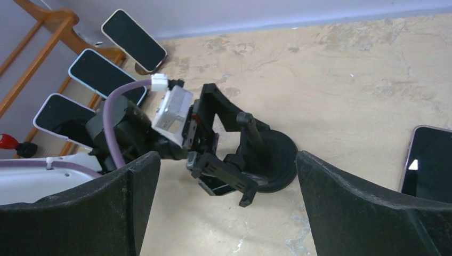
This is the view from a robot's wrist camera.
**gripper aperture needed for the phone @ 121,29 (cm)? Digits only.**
7.4

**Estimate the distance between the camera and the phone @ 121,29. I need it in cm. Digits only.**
54.9

